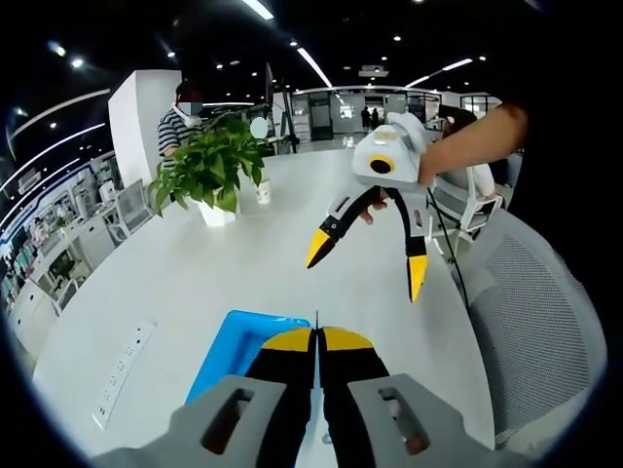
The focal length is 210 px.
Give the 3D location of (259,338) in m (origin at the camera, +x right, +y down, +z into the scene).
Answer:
(-0.085, 0.159, 0.276)

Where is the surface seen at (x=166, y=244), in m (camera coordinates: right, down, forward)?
(-0.503, 0.034, 0.566)

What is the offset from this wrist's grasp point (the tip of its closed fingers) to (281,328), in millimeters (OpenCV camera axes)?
(-49, 68, 140)

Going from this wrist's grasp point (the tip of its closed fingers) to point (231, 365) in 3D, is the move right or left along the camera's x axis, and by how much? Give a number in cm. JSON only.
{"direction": "left", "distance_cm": 12.3}

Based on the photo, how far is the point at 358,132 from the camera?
546.8cm

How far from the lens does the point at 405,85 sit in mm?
4421

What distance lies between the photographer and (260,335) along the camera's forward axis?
27.9 cm

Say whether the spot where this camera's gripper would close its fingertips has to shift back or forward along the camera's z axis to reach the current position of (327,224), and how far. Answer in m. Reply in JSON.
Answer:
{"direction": "forward", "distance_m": 0.137}

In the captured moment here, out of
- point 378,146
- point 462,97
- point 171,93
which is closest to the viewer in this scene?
point 378,146

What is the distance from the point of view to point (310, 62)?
3522 millimetres

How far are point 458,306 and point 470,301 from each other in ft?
0.139

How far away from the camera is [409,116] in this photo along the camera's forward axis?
0.180 meters

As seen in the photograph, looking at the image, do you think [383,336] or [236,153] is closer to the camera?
[383,336]

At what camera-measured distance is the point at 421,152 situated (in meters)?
0.191

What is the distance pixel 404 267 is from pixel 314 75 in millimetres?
5897

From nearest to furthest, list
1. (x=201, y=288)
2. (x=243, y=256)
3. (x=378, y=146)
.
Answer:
(x=378, y=146), (x=201, y=288), (x=243, y=256)

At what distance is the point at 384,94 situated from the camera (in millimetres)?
4727

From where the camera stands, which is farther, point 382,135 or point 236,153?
point 236,153

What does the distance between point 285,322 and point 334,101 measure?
6.327 m

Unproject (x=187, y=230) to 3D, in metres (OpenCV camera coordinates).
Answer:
(-0.455, -0.013, 0.632)

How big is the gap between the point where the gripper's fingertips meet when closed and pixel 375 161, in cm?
16.6

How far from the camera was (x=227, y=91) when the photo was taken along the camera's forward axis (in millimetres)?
4100

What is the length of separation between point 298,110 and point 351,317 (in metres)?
6.359

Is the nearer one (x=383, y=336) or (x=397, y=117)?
(x=397, y=117)

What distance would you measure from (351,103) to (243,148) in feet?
19.405

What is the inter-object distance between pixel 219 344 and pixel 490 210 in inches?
64.86

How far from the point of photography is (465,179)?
39.99 inches
